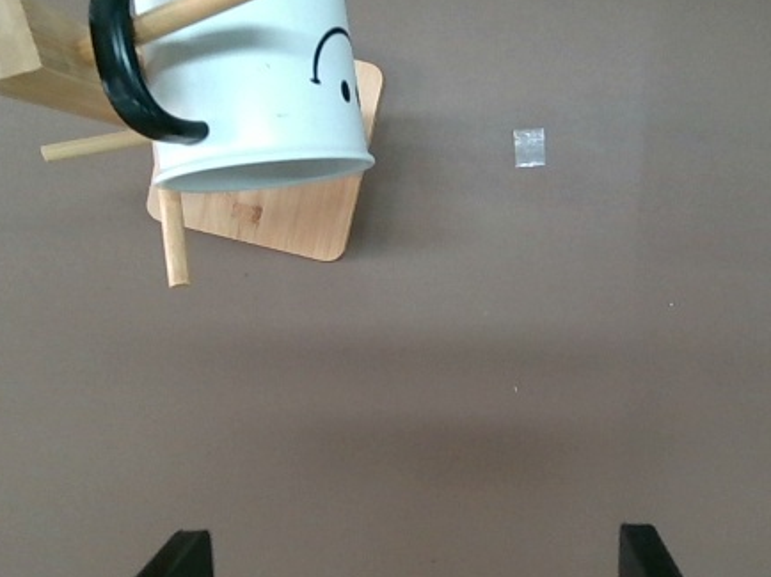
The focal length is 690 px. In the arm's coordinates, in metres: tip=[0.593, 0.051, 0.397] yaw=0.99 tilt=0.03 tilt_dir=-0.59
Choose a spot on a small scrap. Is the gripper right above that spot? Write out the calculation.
Small scrap: at (530, 148)
Where the gripper would land: (453, 302)
Offset right in the picture ≈ 0.066 m
Offset up in the picture ≈ 0.124 m
Picture right, in the arm's axes = (cos(yaw), sin(yaw)) = (cos(0.99), sin(0.99)) = (0.549, 0.836)
Picture up, in the arm's axes = (-sin(yaw), cos(yaw)) = (-0.836, 0.549)
Move = offset right · picture right + offset up · picture up = 0.066 · (0.549, 0.836) + 0.124 · (-0.836, 0.549) = (-0.067, 0.123) m
Goal = tip + move = (0.593, 0.051) + (-0.067, 0.123) = (0.526, 0.174) m
Length of the move = √((-0.067)² + 0.123²) = 0.140 m
Lined up (within 0.02 m)? 0.140 ≥ 0.02, so no
